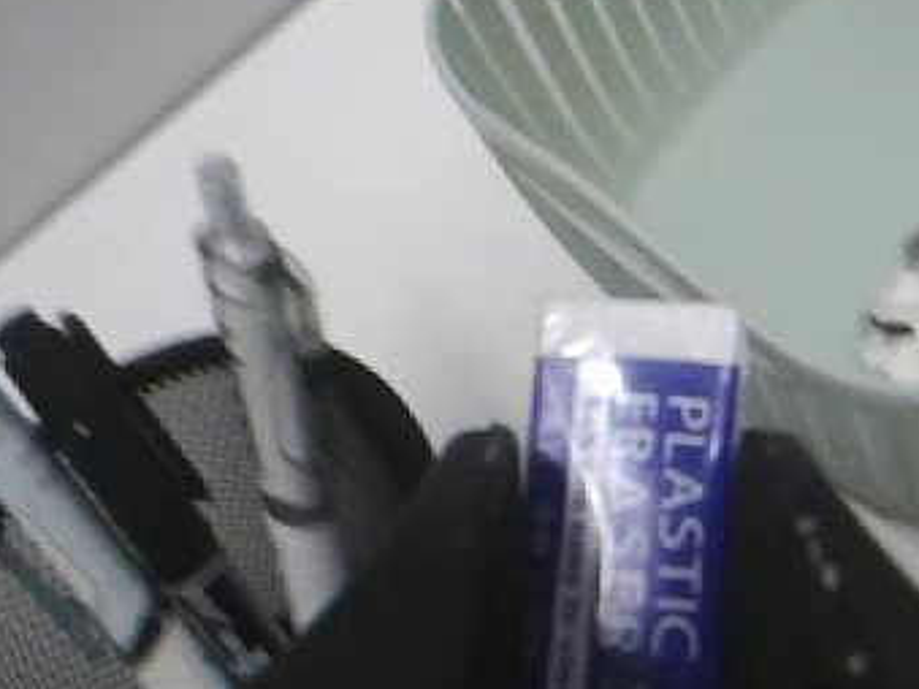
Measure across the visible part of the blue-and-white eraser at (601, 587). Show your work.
Real size: about 1.4 cm
Edge pixels: (529, 584), (721, 593)
Size in pixels = sqrt((721 - 529)^2 + (593 - 584)^2) = 192 px
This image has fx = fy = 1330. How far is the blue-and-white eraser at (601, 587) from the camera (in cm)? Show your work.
Distance = focal length * real size / size in pixels = 1330 * 1.4 / 192 = 9.7 cm
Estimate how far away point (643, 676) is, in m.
0.099
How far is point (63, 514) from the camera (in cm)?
20.6
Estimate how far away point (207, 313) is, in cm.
34.4
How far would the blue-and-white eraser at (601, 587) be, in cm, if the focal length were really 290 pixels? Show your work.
Distance = focal length * real size / size in pixels = 290 * 1.4 / 192 = 2.1 cm
